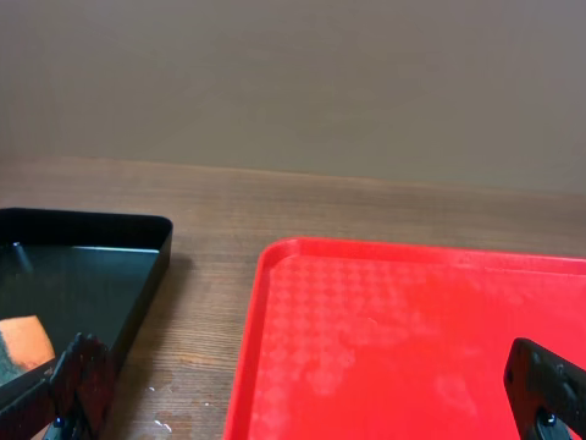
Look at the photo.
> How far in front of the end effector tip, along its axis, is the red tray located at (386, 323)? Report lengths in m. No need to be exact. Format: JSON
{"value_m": 0.20}
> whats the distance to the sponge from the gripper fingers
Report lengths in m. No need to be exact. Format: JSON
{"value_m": 0.24}
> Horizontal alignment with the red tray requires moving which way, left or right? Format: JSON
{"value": "right"}
